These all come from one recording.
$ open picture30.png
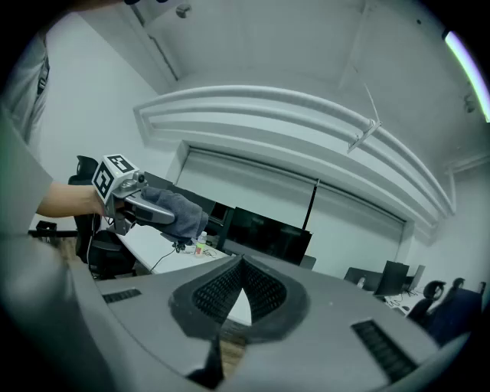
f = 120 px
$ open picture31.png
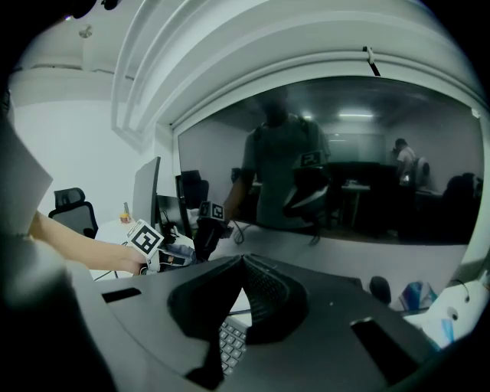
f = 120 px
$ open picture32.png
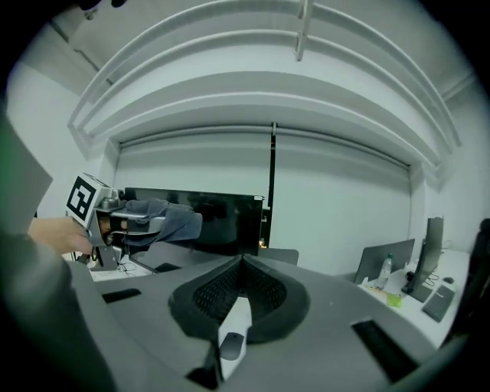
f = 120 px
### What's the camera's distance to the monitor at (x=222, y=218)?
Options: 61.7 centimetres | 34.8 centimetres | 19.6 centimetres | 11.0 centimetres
34.8 centimetres

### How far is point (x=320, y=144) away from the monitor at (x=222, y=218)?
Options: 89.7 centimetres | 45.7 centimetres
89.7 centimetres

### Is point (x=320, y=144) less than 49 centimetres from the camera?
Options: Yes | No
No

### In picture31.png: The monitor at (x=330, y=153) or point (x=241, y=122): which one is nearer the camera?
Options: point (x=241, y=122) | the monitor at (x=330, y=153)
the monitor at (x=330, y=153)

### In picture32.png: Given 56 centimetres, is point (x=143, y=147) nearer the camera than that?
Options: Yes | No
No

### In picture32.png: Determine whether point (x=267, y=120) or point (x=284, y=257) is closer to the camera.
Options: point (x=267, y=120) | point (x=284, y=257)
point (x=284, y=257)

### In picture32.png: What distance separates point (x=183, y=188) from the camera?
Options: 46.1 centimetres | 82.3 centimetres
82.3 centimetres

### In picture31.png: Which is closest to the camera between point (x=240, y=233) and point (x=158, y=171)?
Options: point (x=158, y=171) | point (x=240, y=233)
point (x=240, y=233)

